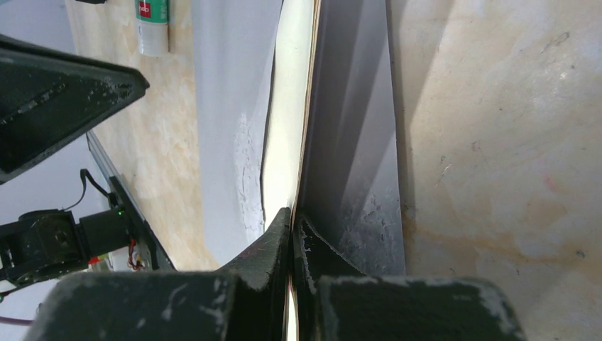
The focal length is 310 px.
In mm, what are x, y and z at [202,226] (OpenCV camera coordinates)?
(-84, 46, 261)

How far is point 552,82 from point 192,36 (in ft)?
0.616

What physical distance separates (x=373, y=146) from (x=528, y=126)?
4.6 cm

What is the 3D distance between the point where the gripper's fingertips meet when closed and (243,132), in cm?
5.7

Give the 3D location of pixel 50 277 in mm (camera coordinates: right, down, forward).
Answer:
(-322, 135, 390)

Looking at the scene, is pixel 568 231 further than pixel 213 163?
No

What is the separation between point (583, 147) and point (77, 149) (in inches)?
32.04

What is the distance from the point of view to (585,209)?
0.070 m

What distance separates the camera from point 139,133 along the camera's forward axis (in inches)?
13.49

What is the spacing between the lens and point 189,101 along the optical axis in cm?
21.9

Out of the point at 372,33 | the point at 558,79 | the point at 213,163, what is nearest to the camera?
the point at 558,79

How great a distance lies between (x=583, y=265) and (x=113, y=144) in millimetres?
538

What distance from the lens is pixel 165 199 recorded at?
0.329 meters

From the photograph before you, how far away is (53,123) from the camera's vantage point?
161mm

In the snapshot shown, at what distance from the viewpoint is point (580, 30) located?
64 mm

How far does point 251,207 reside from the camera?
0.612 feet

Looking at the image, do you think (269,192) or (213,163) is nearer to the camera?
(269,192)

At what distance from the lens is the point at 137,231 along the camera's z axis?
0.439m

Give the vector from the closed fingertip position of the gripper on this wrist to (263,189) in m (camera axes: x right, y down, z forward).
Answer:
(-0.017, -0.011, 0.023)

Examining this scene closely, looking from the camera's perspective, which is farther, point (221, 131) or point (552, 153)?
point (221, 131)

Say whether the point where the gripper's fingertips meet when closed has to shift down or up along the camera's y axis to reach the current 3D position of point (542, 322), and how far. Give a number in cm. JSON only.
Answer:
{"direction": "down", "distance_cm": 2.0}

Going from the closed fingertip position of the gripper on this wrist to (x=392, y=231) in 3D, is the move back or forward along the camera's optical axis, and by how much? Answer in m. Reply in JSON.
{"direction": "back", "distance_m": 0.038}

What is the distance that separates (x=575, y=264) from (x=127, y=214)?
0.510 meters

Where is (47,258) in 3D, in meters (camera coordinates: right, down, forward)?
(-0.314, 0.107, 0.376)

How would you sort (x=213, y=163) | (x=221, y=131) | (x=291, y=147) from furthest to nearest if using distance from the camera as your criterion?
(x=213, y=163), (x=221, y=131), (x=291, y=147)

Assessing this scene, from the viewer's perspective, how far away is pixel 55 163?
645 mm

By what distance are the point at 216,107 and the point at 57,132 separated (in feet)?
0.279
